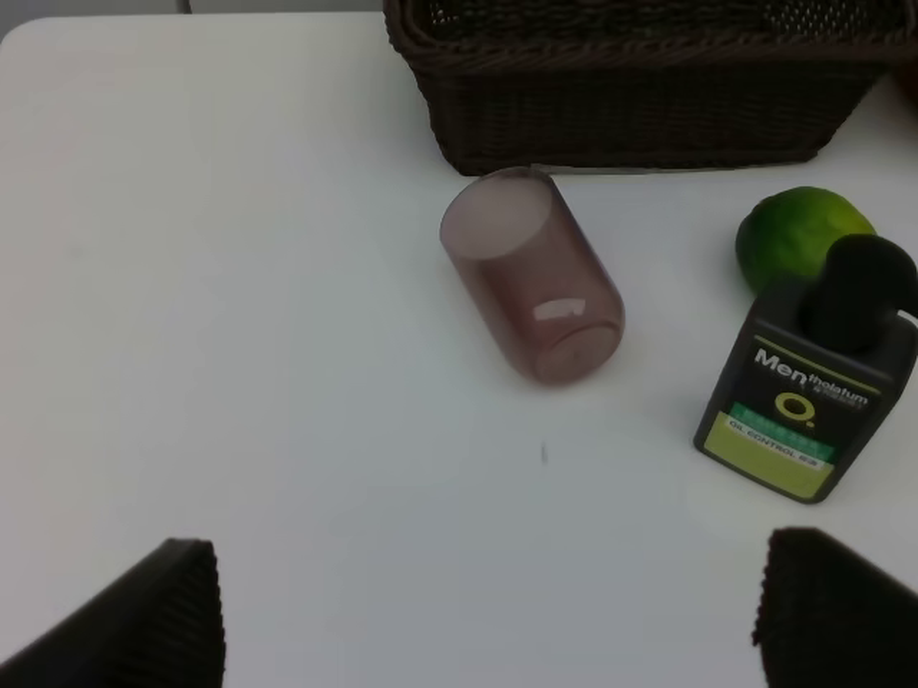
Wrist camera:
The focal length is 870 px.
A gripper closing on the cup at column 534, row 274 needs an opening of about 6.1 centimetres.
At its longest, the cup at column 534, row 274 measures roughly 11.3 centimetres.
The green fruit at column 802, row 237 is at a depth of 43.9 centimetres.
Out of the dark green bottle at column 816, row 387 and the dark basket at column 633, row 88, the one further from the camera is the dark basket.
